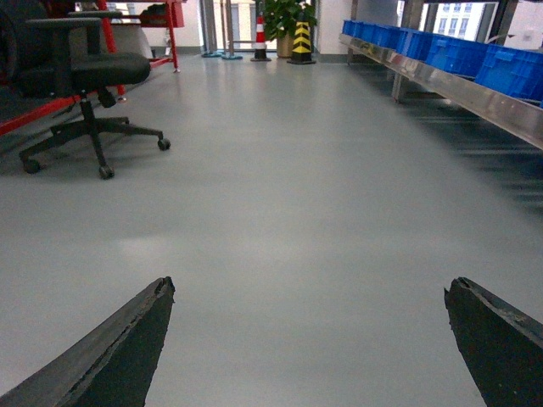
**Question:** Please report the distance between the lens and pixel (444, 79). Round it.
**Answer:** 160 cm

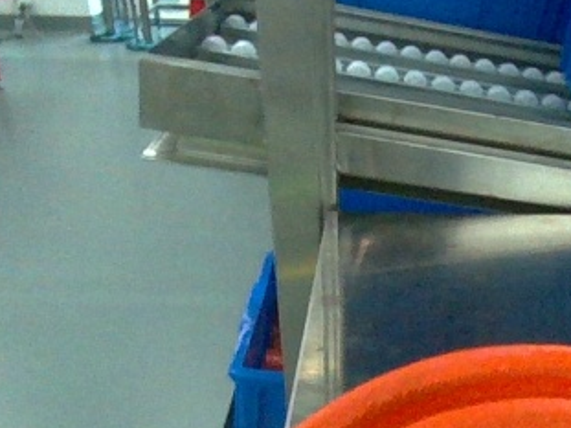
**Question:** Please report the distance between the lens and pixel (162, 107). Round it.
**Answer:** 76 cm

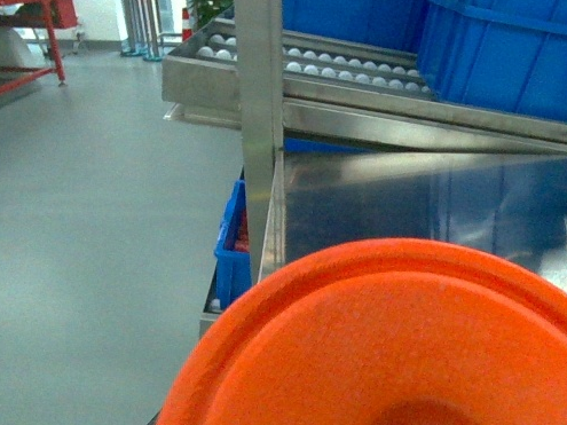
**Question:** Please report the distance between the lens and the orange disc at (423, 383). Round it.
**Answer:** 8 cm

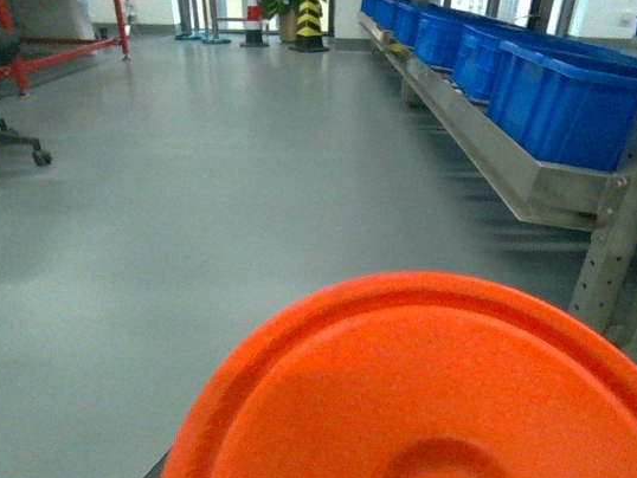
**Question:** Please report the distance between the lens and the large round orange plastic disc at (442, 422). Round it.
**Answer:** 9 cm

